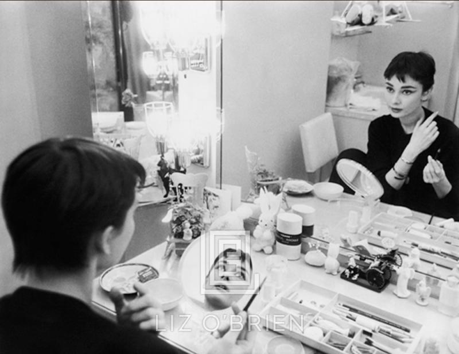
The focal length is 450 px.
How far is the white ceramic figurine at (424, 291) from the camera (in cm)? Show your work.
Edges: (423, 277), (423, 306)
Actual size across the line of sight ~ 7.4 cm
Size in pixels = 306 - 277 = 29 px
Distance = focal length * actual size / size in pixels = 450 * 7.4 / 29 = 114.8 cm
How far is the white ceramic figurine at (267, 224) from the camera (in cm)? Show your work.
Edges: (266, 188), (258, 251)
Actual size across the line of sight ~ 20.0 cm
Size in pixels = sqrt((266 - 258)**2 + (251 - 188)**2) = 64 px
Distance = focal length * actual size / size in pixels = 450 * 20.0 / 64 = 140.6 cm
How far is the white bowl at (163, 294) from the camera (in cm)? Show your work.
Edges: (151, 280), (174, 308)
Actual size across the line of sight ~ 9.8 cm
Size in pixels = sqrt((174 - 151)**2 + (308 - 280)**2) = 36 px
Distance = focal length * actual size / size in pixels = 450 * 9.8 / 36 = 122.5 cm
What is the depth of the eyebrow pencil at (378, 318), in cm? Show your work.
Edges: (338, 304), (410, 330)
Actual size across the line of sight ~ 18.6 cm
Size in pixels = sqrt((410 - 338)**2 + (330 - 304)**2) = 77 px
Distance = focal length * actual size / size in pixels = 450 * 18.6 / 77 = 108.7 cm
